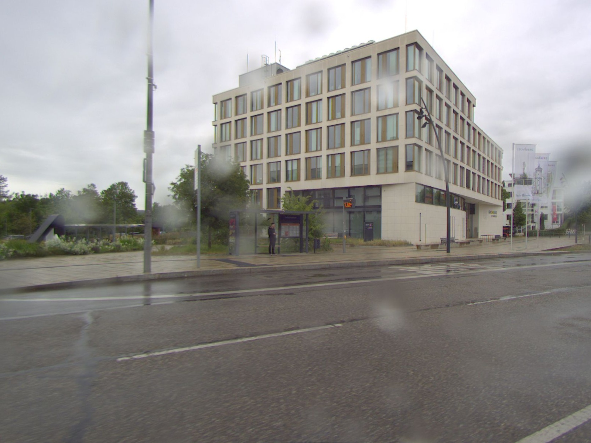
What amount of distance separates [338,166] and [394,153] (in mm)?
6836

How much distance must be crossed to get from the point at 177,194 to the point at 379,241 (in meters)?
16.9

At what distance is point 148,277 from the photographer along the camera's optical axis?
10365 millimetres

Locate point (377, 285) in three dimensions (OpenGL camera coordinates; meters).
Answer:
(1.96, -1.46, -8.54)

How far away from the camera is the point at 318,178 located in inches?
1700

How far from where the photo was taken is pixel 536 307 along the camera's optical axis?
21.2ft

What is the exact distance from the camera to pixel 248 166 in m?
51.0

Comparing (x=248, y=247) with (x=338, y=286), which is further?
(x=248, y=247)

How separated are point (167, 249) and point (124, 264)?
8.03m

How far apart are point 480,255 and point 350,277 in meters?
9.95

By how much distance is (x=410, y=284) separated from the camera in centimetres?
884

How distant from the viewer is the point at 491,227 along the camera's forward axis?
68.9 m

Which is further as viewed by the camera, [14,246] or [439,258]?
[14,246]

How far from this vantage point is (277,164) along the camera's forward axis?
47548 mm

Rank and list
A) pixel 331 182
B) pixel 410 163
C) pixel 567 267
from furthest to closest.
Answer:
pixel 331 182 > pixel 410 163 > pixel 567 267

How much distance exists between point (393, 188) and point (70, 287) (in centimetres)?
3240

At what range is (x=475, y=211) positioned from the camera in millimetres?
65141

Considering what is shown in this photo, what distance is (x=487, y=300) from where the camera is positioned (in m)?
6.88

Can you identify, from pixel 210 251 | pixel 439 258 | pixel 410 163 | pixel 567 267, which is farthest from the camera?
pixel 410 163

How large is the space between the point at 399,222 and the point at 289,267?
26.9 metres

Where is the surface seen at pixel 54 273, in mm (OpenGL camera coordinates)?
(-6793, -1418, -10797)

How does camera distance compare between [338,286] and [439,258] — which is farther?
[439,258]

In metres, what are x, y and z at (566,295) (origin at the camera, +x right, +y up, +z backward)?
(5.77, -1.51, -7.34)
